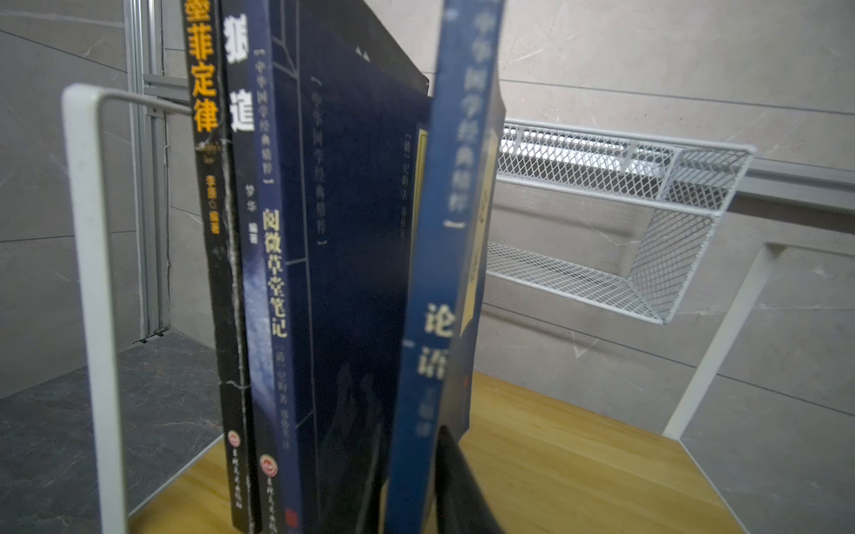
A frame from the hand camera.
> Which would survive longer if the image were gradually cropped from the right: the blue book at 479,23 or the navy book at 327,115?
The navy book
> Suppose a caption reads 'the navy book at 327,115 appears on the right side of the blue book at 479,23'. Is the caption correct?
No
